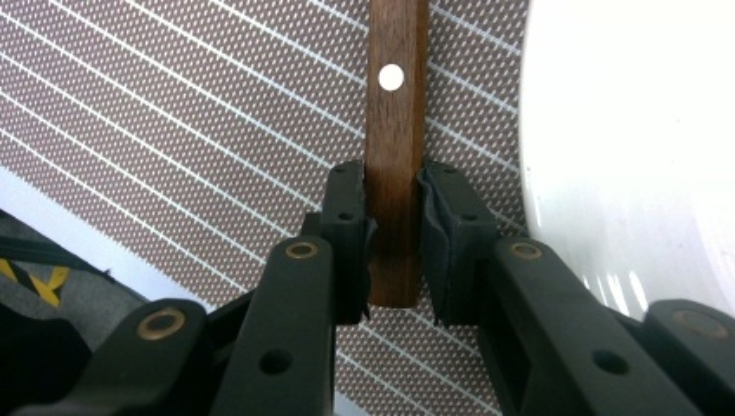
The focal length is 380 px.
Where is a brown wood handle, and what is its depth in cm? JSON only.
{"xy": [409, 33], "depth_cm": 8.4}
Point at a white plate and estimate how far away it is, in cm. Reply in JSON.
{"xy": [628, 77], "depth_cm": 7.5}
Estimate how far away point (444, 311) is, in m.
0.085
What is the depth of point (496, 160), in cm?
10.1
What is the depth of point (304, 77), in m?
0.108
